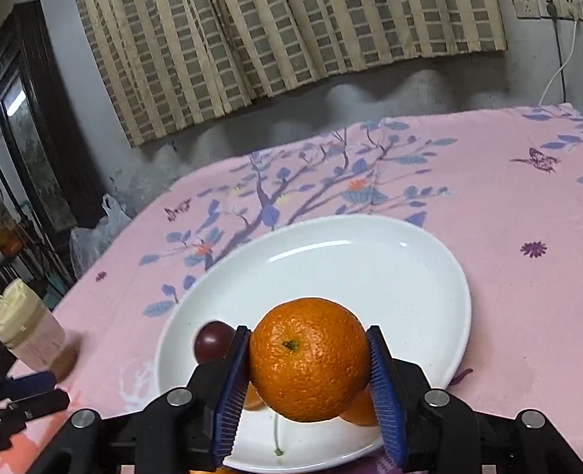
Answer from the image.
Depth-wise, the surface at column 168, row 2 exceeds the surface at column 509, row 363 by 0.67 meters.
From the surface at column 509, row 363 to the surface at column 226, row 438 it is 0.19 meters.
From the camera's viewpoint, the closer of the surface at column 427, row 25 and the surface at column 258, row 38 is the surface at column 427, row 25.
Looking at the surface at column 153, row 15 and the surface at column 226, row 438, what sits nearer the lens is the surface at column 226, row 438.
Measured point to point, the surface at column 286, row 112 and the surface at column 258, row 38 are 0.31 meters apart.
